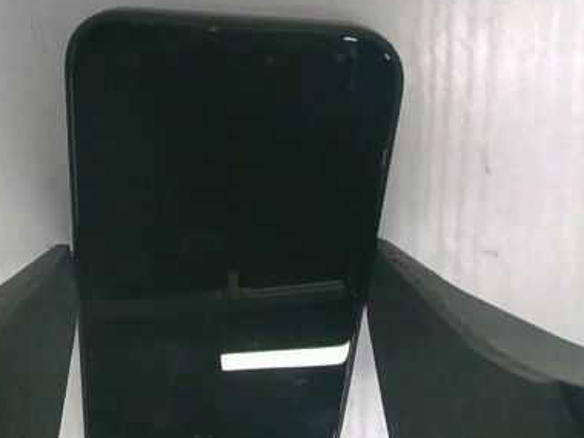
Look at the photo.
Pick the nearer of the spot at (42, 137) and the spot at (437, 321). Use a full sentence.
Between the spot at (42, 137) and the spot at (437, 321), the one that comes first in depth is the spot at (437, 321).
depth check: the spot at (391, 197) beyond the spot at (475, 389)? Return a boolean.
True
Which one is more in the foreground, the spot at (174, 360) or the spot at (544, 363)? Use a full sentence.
Weighing the spot at (174, 360) against the spot at (544, 363) for camera distance, the nearer is the spot at (544, 363).
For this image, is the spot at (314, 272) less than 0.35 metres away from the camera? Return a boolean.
True
